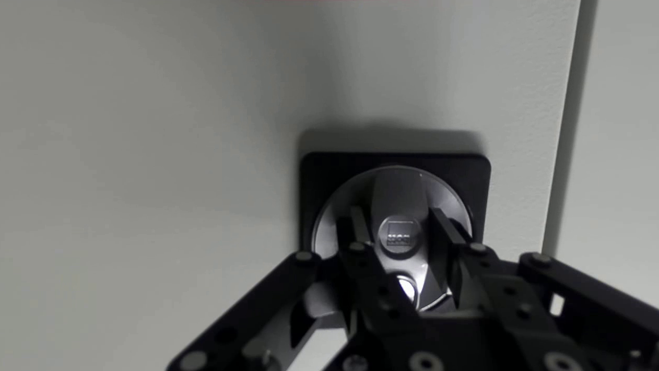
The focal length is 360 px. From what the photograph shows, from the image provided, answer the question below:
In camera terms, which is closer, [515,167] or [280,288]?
[280,288]

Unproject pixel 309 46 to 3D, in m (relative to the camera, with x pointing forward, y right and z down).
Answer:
(0.161, -0.009, -0.062)

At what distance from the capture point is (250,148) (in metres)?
0.17

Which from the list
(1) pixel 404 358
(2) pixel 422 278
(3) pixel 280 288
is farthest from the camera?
(2) pixel 422 278

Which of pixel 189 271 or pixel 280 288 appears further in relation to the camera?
pixel 189 271

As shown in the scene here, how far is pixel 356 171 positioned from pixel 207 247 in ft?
0.28

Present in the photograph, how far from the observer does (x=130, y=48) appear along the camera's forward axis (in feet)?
0.52

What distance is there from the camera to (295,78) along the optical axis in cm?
16.4

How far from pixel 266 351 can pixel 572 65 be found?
181 millimetres

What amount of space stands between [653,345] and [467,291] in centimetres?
4.4

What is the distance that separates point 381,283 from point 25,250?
18.5 cm

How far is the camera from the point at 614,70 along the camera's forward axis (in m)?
0.17

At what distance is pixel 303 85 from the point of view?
6.48 inches

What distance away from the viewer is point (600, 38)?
0.537 ft

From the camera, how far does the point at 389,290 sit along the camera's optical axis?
3.80 inches

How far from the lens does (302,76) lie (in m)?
0.16

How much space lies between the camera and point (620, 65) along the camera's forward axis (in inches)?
6.53

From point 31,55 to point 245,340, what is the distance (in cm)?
16.3

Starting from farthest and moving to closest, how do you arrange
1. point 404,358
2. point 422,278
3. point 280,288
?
point 422,278, point 280,288, point 404,358

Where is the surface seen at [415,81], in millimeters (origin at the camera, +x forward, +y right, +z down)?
(164, 39, -48)

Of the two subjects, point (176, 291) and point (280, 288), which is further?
point (176, 291)

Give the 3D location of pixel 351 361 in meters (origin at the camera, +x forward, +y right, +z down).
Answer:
(0.081, 0.005, 0.040)

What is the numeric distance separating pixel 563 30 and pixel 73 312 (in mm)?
279
